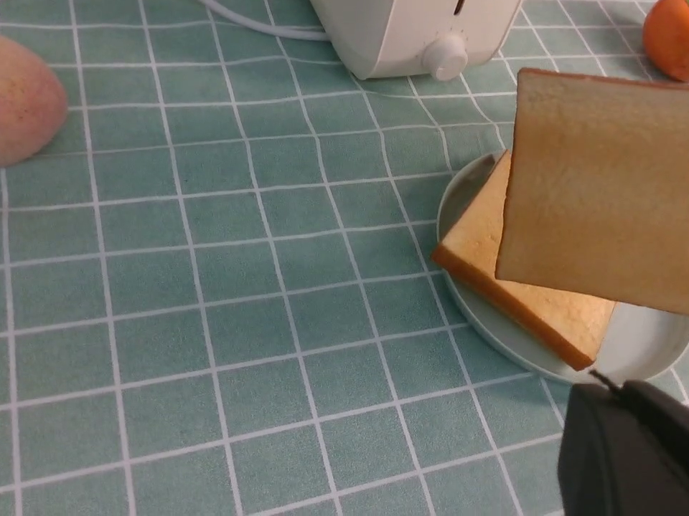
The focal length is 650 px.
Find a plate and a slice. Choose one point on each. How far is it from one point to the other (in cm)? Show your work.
Plate: at (649, 334), depth: about 45.2 cm
Slice: at (633, 158), depth: about 30.9 cm
Offset in the image plane: about 12.2 cm
Depth offset = 45.2 - 30.9 = 14.3 cm
Straight-line distance = sqrt(offset in the image plane^2 + depth offset^2) = sqrt(12.2^2 + 14.3^2) = 18.8 cm
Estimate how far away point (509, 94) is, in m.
0.554
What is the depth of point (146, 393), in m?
0.331
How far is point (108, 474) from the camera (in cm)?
30.6
